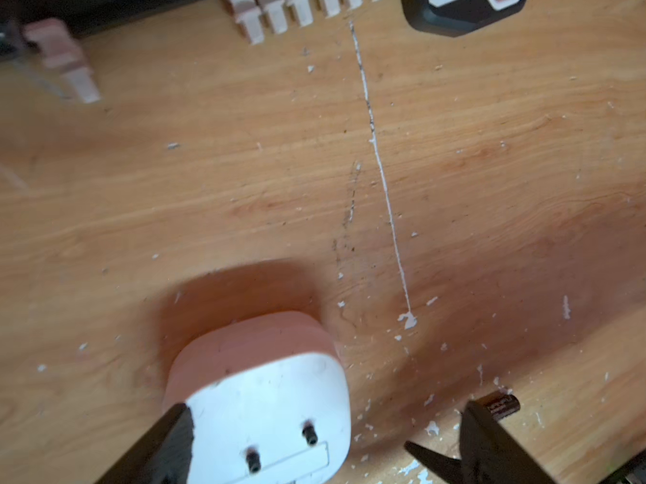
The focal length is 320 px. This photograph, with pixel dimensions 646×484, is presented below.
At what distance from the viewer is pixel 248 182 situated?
161 millimetres

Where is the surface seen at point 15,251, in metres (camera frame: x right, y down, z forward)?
(-0.127, 0.004, 0.135)

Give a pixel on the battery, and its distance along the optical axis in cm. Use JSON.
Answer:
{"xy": [503, 402], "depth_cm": 28.2}

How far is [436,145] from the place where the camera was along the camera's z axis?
7.65 inches

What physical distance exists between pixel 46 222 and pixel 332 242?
5.17 inches

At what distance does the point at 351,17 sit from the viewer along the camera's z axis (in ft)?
0.51

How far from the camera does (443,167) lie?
0.658 feet

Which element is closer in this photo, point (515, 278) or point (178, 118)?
point (178, 118)

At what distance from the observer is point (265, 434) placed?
158 millimetres

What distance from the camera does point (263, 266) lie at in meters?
0.18

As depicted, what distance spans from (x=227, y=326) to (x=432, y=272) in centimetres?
13.7

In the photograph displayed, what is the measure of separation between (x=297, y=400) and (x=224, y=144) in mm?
121

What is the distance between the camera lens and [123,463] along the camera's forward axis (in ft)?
0.24

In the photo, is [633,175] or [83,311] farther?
[633,175]

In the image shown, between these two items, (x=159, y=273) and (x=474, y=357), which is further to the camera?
(x=474, y=357)

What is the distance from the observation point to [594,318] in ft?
1.03

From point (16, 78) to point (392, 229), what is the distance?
182mm

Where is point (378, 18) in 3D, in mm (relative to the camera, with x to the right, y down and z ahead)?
(28, -105, 160)
